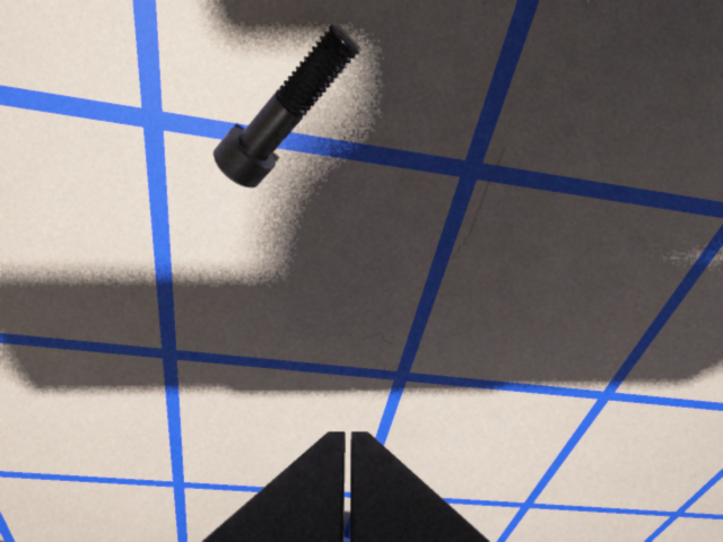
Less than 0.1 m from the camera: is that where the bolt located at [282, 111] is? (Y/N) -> Y
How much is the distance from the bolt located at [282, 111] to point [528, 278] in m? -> 0.063
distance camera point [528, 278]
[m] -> 0.105
